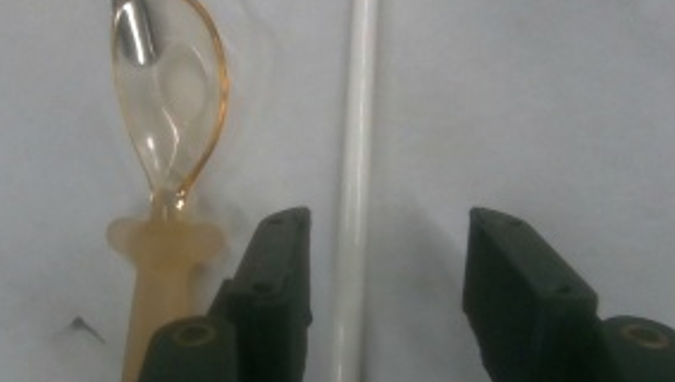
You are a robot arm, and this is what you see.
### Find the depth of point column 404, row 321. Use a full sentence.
The camera sees point column 404, row 321 at a depth of 125mm.

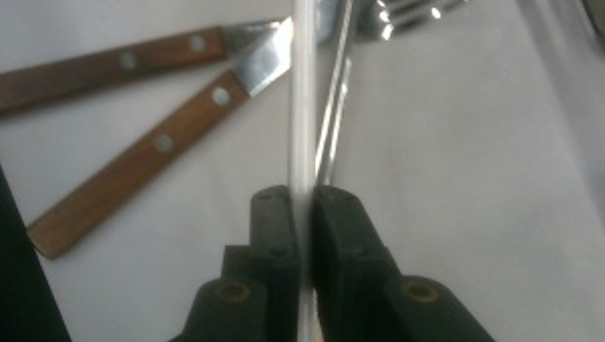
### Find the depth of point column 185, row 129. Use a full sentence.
The camera sees point column 185, row 129 at a depth of 161mm.

